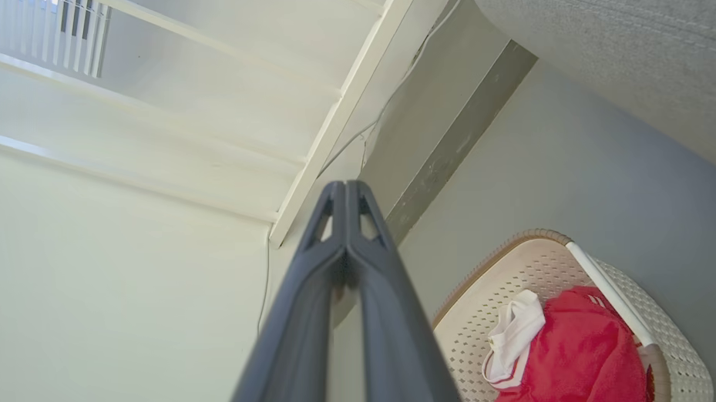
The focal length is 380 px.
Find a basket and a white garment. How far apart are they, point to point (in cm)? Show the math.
Basket: at (540, 262), depth ≈ 43.4 cm
White garment: at (513, 333), depth ≈ 42.3 cm
Difference across the image ≈ 8.6 cm
Depth difference = 43.4 - 42.3 = 1.1 cm
Distance = √(difference across the image² + depth difference²) = √(8.6² + 1.1²) = 8.7 cm
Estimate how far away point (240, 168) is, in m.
1.016
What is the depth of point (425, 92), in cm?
85.3
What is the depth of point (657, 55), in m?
0.184
